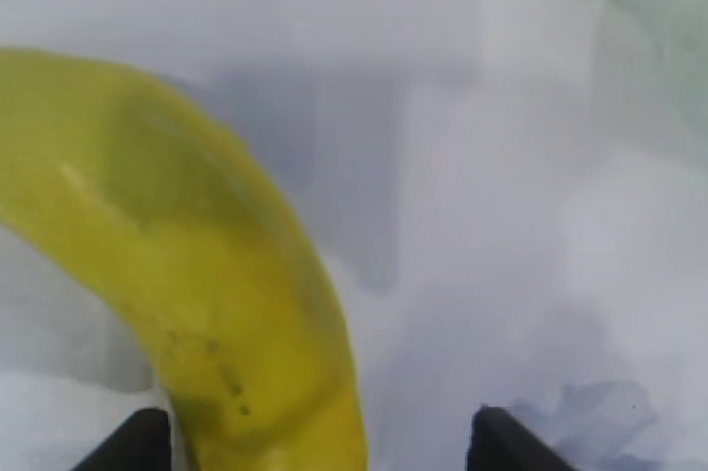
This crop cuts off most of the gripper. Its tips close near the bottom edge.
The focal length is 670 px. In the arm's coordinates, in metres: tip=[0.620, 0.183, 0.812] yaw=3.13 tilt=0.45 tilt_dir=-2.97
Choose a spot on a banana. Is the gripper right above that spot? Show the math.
Banana: at (212, 288)
Spot straight below the gripper: (323, 457)
Error right in the picture ≈ -0.020 m
Error up in the picture ≈ 0.035 m
Picture right, in the arm's axes = (cos(yaw), sin(yaw)) = (cos(3.13), sin(3.13)) = (-1.000, 0.012)
Picture up, in the arm's axes = (-sin(yaw), cos(yaw)) = (-0.012, -1.000)
Move = error right × picture right + error up × picture up = -0.020 × (-1.000, 0.012) + 0.035 × (-0.012, -1.000) = (0.020, -0.035) m
New position = tip + move = (0.620, 0.183) + (0.020, -0.035) = (0.640, 0.148) m
Distance to move = √(0.020² + (-0.035)²) = 0.040 m
Lined up (within 0.02 m)? 0.040 ≥ 0.02, so no
